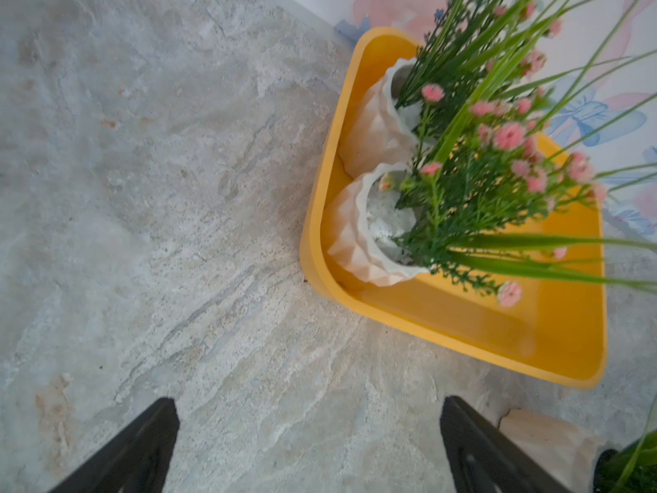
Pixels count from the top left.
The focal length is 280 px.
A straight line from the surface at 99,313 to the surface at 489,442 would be 23.1 cm long.
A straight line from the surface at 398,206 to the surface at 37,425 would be 28.6 cm long.
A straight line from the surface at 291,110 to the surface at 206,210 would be 13.3 cm long.
